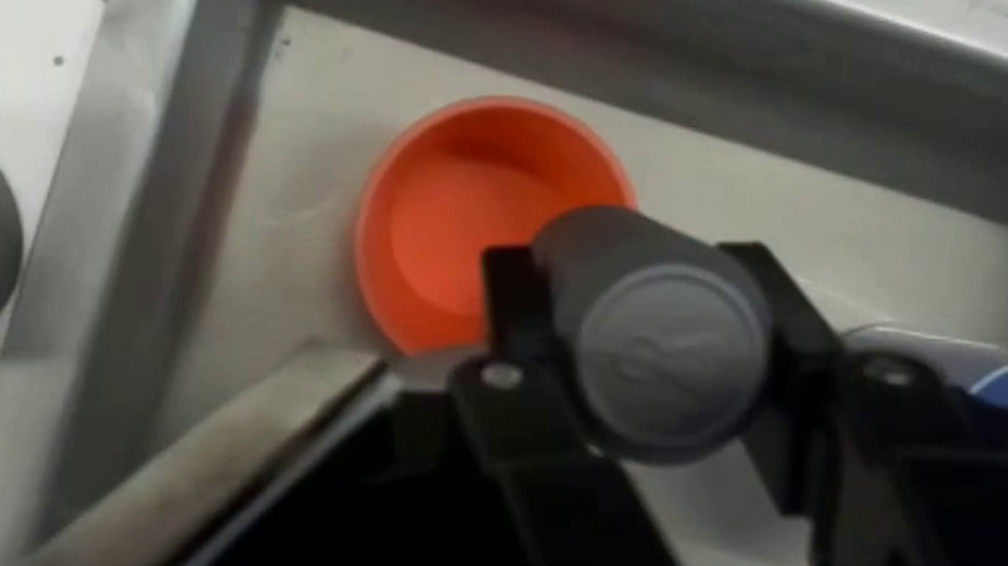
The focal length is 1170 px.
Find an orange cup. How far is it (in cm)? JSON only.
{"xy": [496, 162], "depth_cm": 25.7}
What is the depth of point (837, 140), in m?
0.276
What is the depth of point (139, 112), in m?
0.203
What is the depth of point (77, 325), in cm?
20.6
